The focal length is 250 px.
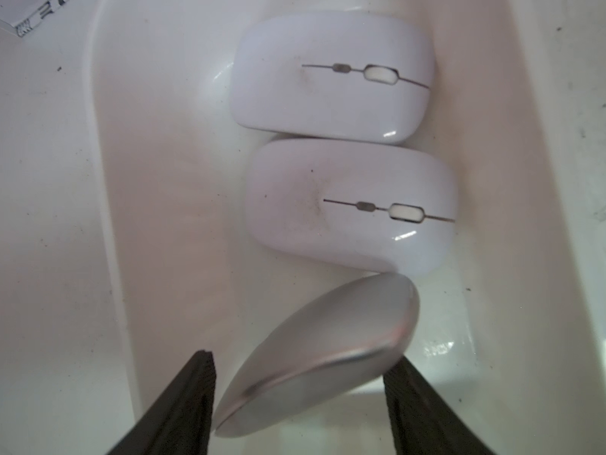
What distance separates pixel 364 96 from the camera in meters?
0.115

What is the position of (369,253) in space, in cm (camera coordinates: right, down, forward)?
(3.1, 1.1, 11.7)

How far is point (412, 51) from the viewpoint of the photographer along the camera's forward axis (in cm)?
11.3

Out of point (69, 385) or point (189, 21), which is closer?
point (189, 21)

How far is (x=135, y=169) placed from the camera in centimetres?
12.4

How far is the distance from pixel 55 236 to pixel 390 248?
268mm

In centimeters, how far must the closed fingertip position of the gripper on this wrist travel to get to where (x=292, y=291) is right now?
6.1

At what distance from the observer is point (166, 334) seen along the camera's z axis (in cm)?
12.2

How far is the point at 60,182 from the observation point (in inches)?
8.45

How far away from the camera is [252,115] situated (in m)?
0.141

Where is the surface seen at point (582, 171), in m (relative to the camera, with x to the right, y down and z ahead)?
(0.130, -0.024, 0.114)

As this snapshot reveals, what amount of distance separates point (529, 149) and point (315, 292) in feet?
0.372

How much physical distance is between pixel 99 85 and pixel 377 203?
13.3 cm

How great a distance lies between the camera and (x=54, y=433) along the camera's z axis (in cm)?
22.2

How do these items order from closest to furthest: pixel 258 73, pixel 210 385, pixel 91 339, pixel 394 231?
1. pixel 210 385
2. pixel 394 231
3. pixel 258 73
4. pixel 91 339

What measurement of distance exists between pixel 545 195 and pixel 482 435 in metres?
0.109

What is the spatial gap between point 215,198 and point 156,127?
0.159 ft

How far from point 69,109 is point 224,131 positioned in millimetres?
152

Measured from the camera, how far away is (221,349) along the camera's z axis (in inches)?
6.01

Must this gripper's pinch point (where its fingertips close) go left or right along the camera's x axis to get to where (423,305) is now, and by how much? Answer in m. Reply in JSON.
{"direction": "right", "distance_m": 0.061}

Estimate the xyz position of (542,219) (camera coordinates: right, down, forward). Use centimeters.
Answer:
(7.1, -0.2, 7.3)

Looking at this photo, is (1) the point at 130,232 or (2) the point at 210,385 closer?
(2) the point at 210,385

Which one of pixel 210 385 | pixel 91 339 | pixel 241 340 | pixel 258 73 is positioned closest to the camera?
pixel 210 385

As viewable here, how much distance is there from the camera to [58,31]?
0.212 meters

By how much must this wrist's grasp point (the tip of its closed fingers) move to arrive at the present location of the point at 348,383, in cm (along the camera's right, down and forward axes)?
(1.2, -0.3, -1.5)

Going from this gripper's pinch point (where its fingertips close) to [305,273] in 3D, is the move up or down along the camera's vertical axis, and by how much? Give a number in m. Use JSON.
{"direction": "up", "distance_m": 0.023}

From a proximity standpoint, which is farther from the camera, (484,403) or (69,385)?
(69,385)
